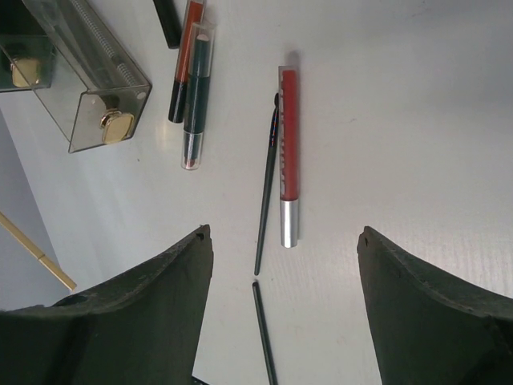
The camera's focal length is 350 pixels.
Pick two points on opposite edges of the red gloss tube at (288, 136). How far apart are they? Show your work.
Physical span ≈ 13.2 cm
Endpoints: (288, 66), (290, 247)
Span in the image = √((290 − 288)² + (247 − 66)²) = 181 px
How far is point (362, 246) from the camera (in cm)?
14.1
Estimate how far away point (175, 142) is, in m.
0.330
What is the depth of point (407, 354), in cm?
9.0
